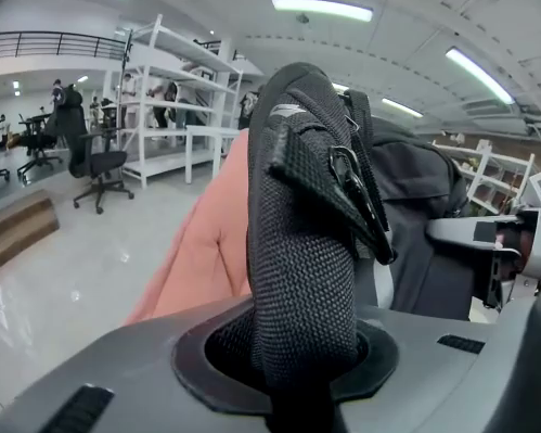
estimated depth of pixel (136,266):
0.9 m.
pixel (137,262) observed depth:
0.9 m.
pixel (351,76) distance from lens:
3.2 m.
